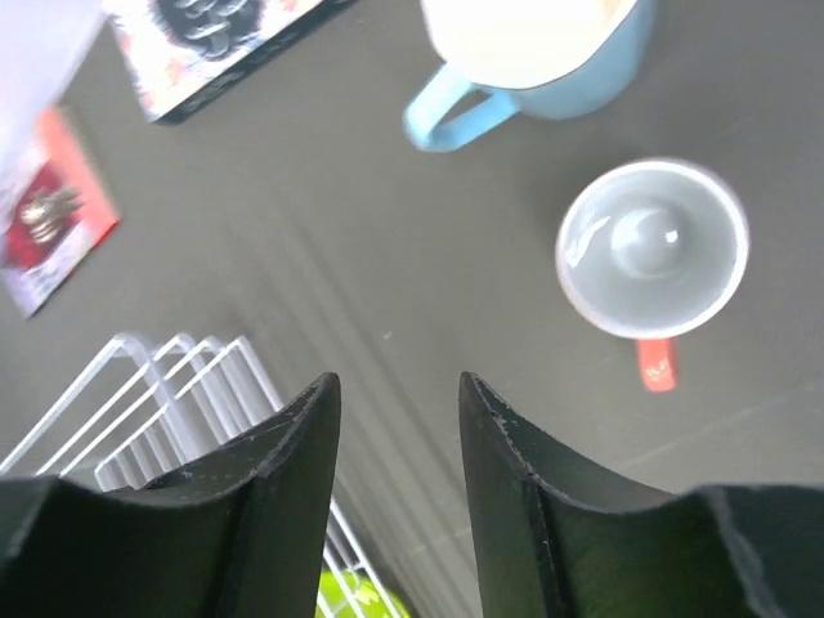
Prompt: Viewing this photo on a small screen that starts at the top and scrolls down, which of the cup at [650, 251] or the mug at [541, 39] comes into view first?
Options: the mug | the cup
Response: the mug

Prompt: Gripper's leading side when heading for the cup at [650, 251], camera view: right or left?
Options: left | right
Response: right

